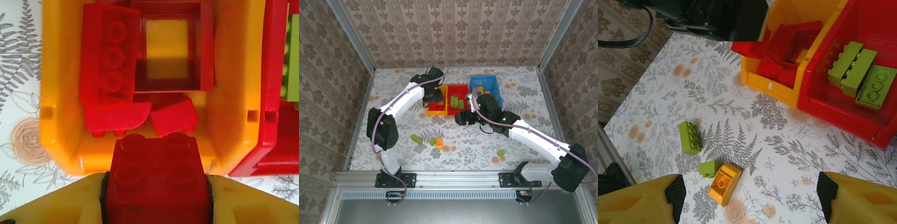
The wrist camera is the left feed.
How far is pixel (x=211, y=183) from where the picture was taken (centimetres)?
approx. 8.4 cm
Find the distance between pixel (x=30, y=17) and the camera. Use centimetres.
approx. 20.4 cm
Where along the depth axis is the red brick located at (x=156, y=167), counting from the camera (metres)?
approx. 0.086 m
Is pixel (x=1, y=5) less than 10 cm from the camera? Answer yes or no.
no
